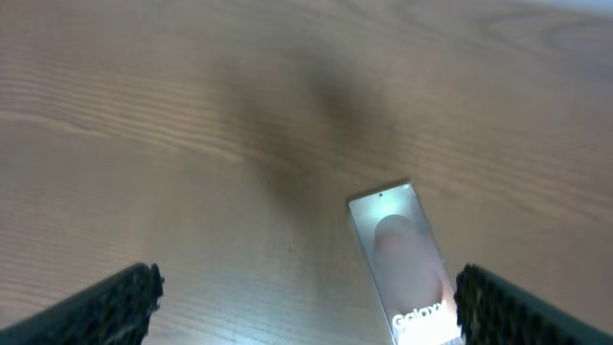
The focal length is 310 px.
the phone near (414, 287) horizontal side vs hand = right
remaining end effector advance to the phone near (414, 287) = 16 centimeters
